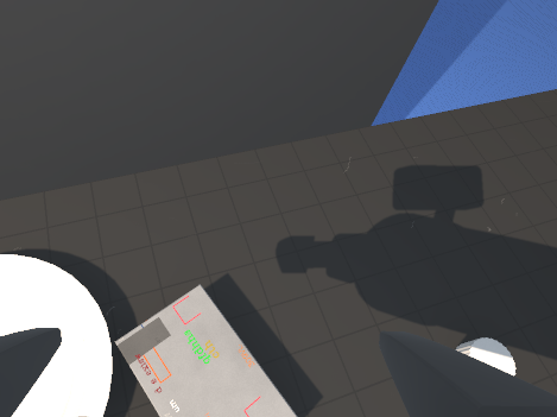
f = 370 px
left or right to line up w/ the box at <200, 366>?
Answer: Left
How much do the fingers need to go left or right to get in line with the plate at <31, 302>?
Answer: Left: 154 mm
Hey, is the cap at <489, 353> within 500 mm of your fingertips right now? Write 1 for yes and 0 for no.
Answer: 1
